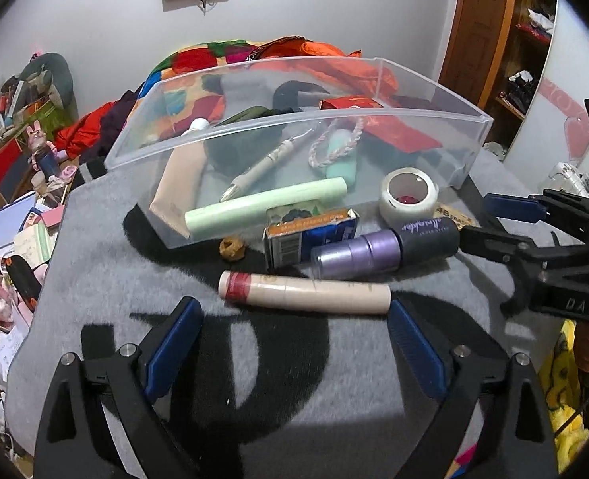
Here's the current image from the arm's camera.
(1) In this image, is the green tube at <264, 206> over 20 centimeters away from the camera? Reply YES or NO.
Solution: NO.
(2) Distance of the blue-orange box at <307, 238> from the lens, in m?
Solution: 0.123
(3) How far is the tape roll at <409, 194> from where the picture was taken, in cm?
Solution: 14.7
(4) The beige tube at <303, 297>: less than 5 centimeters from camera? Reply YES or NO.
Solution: NO.
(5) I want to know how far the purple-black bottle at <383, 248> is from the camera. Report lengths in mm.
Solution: 119
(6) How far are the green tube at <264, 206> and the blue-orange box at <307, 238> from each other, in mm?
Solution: 36
